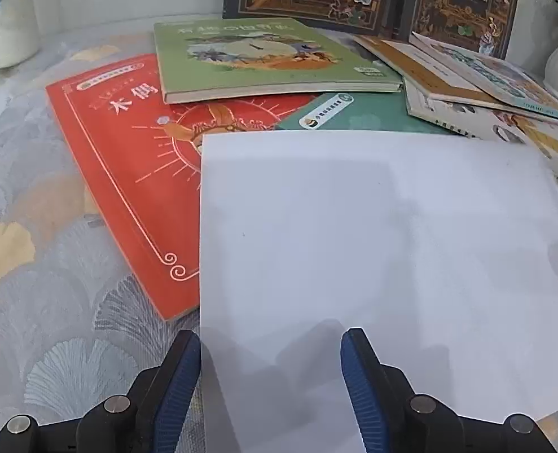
Q1. Based on this photo, what's the distance between pixel [280, 307] and pixel [470, 391]?
1: 132 millimetres 2: 90 millimetres
A1. 2

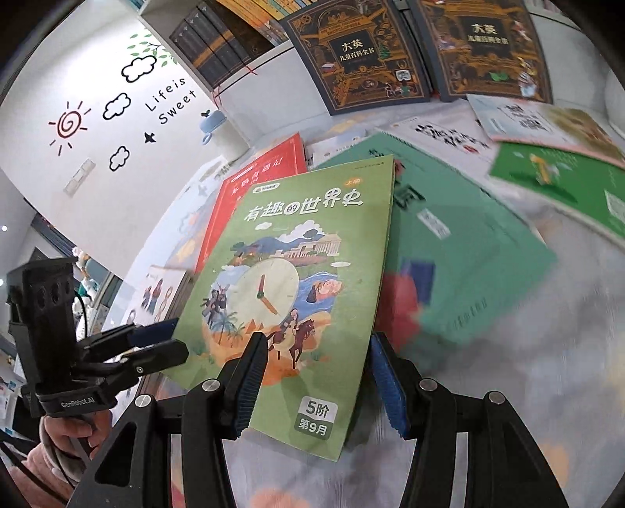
Q2. Based on this photo, what's the distance between pixel [278, 348] and pixel [265, 419]?
1: 23 millimetres 2: 88 millimetres 3: 45 millimetres 4: 173 millimetres
A2. 3

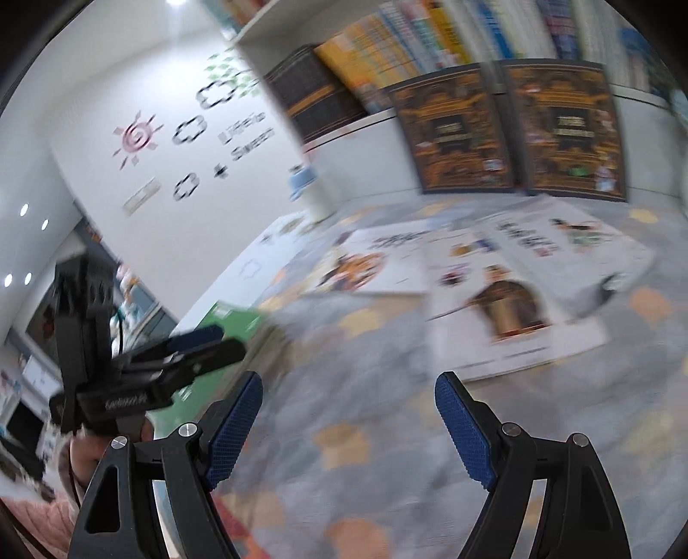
Q3. Based on this photo, what's the distance between pixel [187, 245] and pixel [224, 210]?
1: 1433 millimetres 2: 338 millimetres 3: 696 millimetres
A3. 2

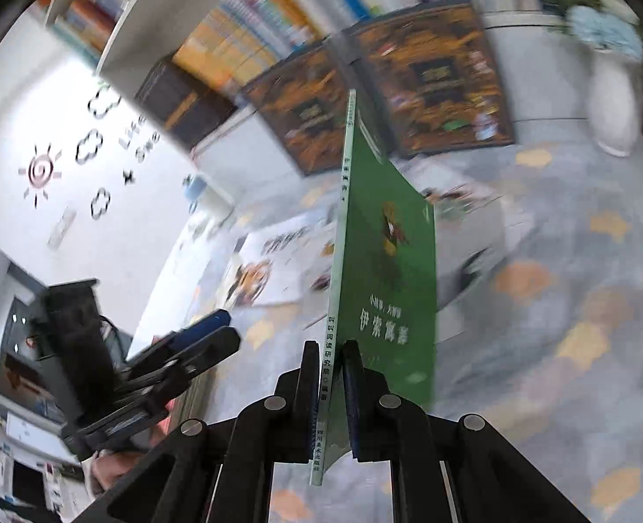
Q4. Based on this photo, what's the distance between pixel [464, 265] and pixel [359, 431]?
1: 241 millimetres 2: 385 millimetres
A4. 1

